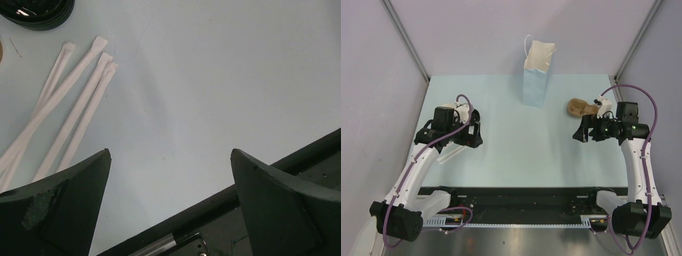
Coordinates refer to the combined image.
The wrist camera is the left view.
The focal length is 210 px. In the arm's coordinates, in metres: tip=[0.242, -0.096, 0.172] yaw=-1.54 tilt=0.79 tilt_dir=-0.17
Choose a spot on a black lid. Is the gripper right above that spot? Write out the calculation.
Black lid: at (36, 12)
Going straight down, the gripper lands at: (150, 129)
Gap right in the image ≈ -0.124 m
Gap up in the image ≈ 0.137 m
Image right, in the arm's axes = (cos(yaw), sin(yaw)) = (cos(-1.54), sin(-1.54)) = (0.031, -1.000)
Image up, in the arm's axes = (-sin(yaw), cos(yaw)) = (1.000, 0.031)
Move = gap right × image right + gap up × image up = -0.124 × (0.031, -1.000) + 0.137 × (1.000, 0.031) = (0.133, 0.128) m
Goal = tip + move = (0.242, -0.096) + (0.133, 0.128) = (0.375, 0.032) m
Distance to move = √(0.133² + 0.128²) = 0.185 m
Lined up (within 0.02 m)? 0.185 ≥ 0.02, so no
